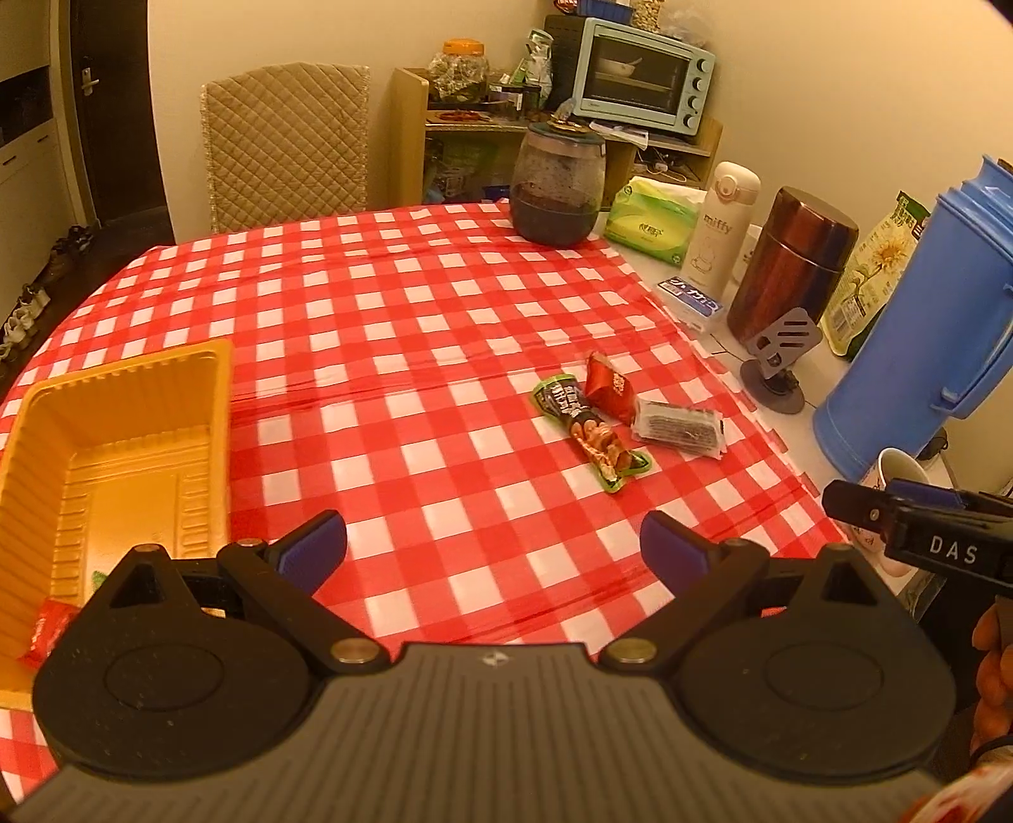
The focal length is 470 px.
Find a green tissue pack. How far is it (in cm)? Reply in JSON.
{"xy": [652, 218], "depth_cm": 63.6}
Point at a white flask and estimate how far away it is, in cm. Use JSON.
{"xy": [726, 213], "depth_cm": 50.0}
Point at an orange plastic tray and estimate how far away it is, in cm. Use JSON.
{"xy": [118, 452], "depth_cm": 30.8}
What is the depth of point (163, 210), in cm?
231.5
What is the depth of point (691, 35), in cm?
101.1
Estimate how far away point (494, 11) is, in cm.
105.0
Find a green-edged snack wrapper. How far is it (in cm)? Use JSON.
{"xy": [561, 398], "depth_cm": 39.4}
